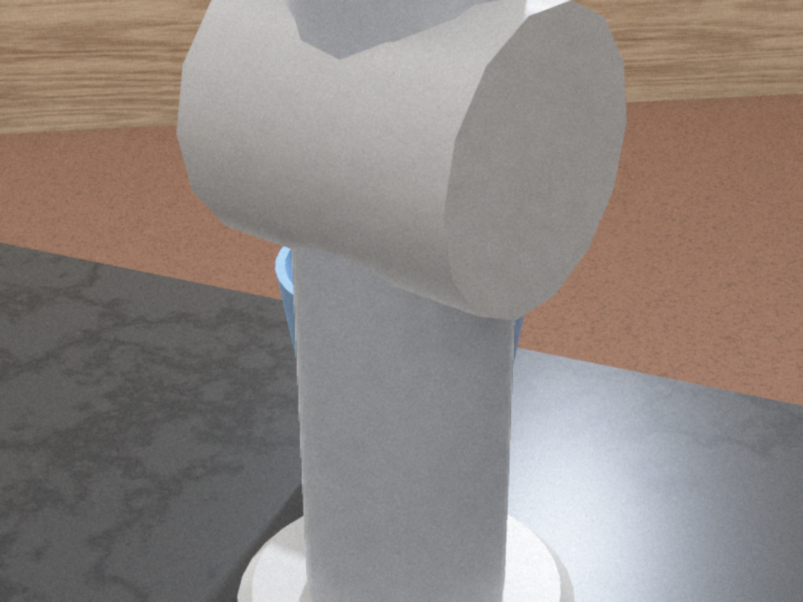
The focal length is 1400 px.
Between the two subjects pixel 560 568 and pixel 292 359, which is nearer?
pixel 560 568

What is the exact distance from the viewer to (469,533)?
338 millimetres

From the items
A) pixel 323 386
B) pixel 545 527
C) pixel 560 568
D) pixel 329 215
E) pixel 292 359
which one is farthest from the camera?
pixel 292 359

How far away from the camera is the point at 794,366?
227.5 centimetres

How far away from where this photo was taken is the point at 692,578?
42.5 cm

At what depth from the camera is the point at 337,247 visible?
0.298 m

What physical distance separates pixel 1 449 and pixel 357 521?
0.668 ft

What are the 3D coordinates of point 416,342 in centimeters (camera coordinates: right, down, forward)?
(0.3, 0.9, 30.8)

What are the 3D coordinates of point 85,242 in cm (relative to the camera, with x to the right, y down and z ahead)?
(-61.4, -11.5, 271.5)

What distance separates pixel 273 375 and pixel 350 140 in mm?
266

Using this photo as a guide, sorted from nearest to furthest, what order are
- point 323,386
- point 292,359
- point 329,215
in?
point 329,215, point 323,386, point 292,359

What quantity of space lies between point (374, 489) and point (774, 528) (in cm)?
17.7

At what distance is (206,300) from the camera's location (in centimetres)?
59.0

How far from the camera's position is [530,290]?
0.993ft

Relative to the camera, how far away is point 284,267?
1.447ft

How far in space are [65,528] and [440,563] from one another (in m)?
0.162

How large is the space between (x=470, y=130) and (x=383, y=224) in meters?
0.028

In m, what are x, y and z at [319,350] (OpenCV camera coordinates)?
(-0.019, 0.011, 0.319)

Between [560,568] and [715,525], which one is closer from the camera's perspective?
[560,568]

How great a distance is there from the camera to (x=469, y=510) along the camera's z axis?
334 millimetres

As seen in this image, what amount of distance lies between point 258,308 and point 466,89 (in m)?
0.329

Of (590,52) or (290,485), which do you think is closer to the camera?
(590,52)

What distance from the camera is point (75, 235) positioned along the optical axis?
274.3cm
